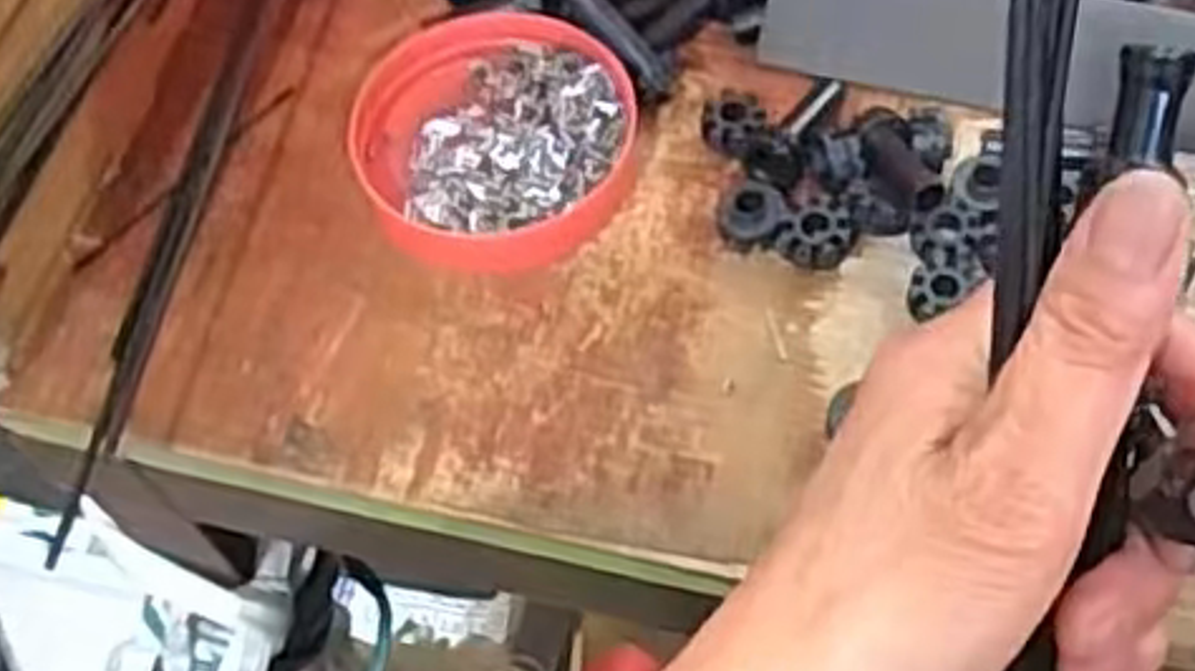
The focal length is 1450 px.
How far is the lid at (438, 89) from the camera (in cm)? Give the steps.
Edge pixels: (345, 138), (638, 138)
Real size ≈ 8.5 cm
Size in the image = 638 − 345 = 293 px
Distance from the camera = focal length × real size / size in the image = 1450 × 8.5 / 293 = 42.1 cm
